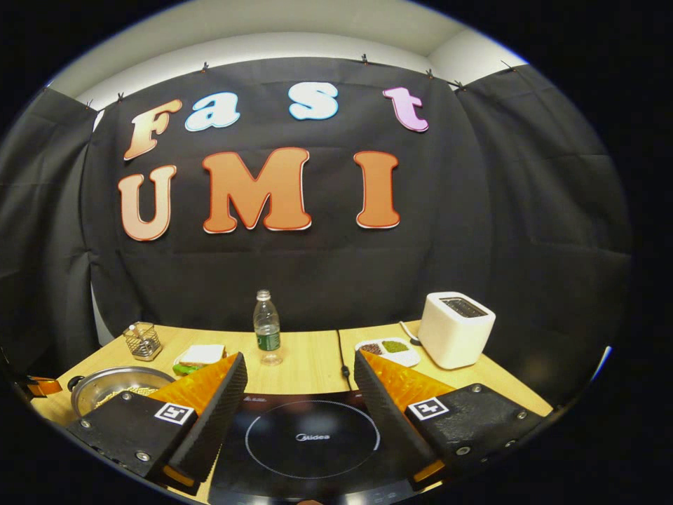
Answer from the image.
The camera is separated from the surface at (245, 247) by 64.4 cm.
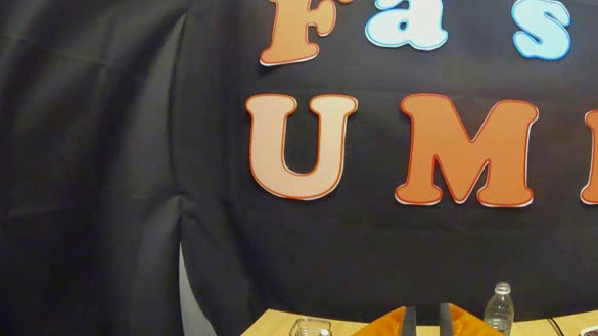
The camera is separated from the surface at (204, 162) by 99.4 cm.
